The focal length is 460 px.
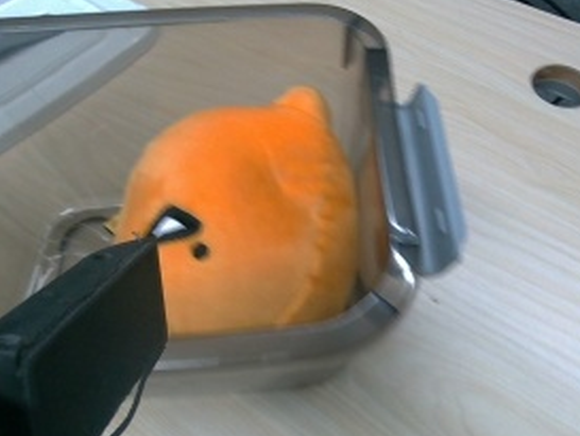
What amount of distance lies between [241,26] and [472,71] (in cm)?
22.6

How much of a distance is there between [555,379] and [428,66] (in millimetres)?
254

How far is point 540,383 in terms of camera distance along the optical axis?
0.774 feet

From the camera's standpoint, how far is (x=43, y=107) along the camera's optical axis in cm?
27.1

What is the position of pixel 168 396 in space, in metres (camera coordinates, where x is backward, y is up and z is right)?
(-0.260, -0.097, -0.065)

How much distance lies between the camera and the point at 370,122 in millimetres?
181

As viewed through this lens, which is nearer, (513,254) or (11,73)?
(11,73)

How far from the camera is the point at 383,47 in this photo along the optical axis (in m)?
0.195

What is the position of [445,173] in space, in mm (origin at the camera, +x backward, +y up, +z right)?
(-180, 18, 62)

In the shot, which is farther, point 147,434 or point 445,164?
point 147,434

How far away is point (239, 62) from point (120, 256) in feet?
0.590

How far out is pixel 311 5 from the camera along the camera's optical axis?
0.214 metres

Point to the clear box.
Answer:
[379, 126]

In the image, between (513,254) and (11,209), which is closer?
(513,254)

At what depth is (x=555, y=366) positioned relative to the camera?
0.239m

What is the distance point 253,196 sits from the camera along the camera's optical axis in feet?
0.610

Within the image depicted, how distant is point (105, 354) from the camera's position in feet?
0.230

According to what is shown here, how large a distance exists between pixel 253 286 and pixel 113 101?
6.01 inches
